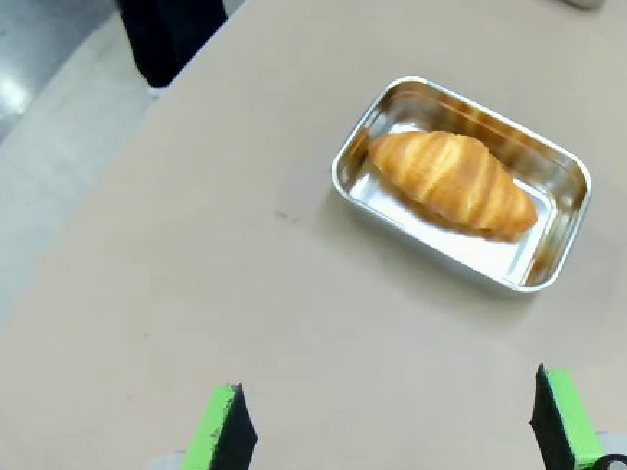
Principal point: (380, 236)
Where in 3D space is the golden croissant-shaped bread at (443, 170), relative to the camera? Use the camera axes x right, y down, z forward and give the answer in m.

(0.048, -0.052, 0.403)

